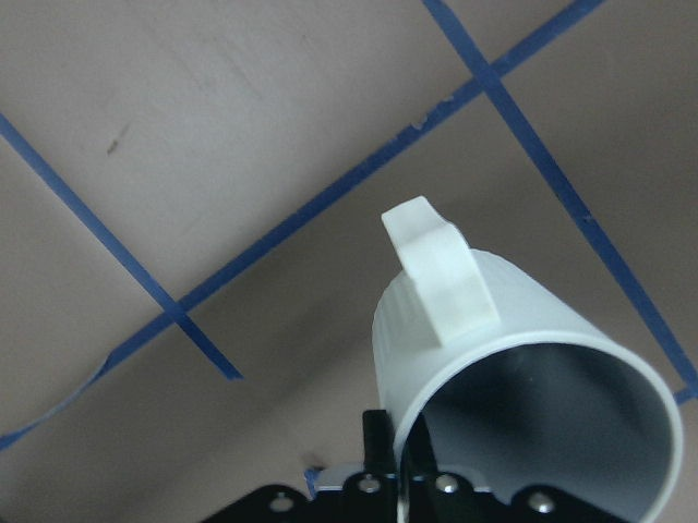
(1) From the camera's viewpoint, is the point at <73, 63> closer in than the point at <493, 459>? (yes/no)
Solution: no
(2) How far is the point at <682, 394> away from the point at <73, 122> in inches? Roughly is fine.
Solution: ~16 inches
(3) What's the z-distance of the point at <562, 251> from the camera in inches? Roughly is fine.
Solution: I'd estimate 11 inches.
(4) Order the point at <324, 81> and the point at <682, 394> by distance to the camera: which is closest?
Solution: The point at <324, 81> is closer.
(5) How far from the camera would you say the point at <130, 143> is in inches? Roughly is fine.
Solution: It's 11 inches away.
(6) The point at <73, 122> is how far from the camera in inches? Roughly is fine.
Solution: 11 inches from the camera.
